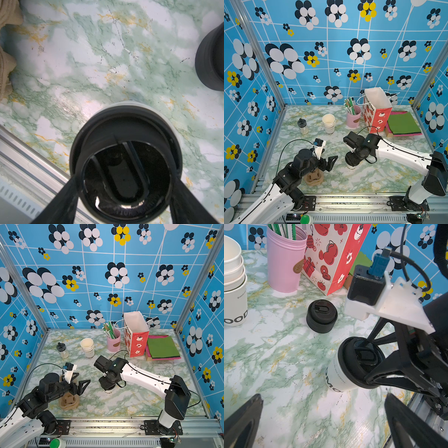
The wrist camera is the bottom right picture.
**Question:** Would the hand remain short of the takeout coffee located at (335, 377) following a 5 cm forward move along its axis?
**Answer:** yes

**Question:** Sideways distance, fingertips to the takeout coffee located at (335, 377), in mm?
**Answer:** right: 27 mm

